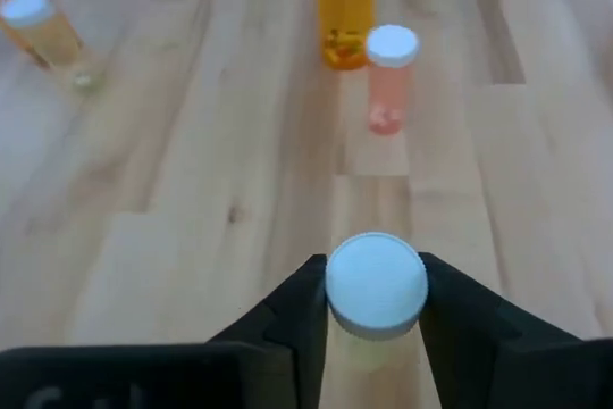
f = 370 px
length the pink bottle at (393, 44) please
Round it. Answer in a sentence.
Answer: I make the pink bottle at (393, 44) about 6 centimetres.
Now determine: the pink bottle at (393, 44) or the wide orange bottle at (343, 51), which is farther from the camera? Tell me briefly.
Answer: Looks like the wide orange bottle.
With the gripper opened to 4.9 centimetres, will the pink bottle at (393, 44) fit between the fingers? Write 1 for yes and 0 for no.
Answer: 1
